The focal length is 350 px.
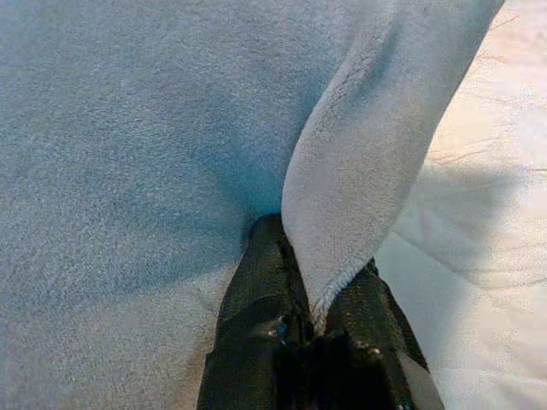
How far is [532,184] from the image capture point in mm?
287

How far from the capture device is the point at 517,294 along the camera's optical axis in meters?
0.249

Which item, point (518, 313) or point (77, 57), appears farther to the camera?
point (518, 313)

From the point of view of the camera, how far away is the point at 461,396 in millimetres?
233

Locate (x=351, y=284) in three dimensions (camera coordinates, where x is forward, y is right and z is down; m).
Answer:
(0.064, 0.015, 0.015)

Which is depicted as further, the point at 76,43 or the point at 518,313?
the point at 518,313

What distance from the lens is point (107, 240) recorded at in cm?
7.5

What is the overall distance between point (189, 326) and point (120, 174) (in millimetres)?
37

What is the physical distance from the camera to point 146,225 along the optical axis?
0.259 ft

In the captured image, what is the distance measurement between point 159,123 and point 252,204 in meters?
0.030

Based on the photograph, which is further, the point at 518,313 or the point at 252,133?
the point at 518,313

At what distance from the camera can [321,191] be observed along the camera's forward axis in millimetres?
74

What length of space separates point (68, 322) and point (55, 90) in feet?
0.165

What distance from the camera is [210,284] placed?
83 millimetres

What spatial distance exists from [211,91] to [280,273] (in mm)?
45

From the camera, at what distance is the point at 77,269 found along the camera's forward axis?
73 mm

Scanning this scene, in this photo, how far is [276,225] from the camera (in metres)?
0.079

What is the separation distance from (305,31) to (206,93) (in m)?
0.027

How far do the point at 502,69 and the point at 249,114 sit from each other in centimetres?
30.2

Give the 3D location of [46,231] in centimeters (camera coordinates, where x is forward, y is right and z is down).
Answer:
(7.2, -4.7, 0.6)

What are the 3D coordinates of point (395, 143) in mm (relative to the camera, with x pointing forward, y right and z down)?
(71, 25, -12)
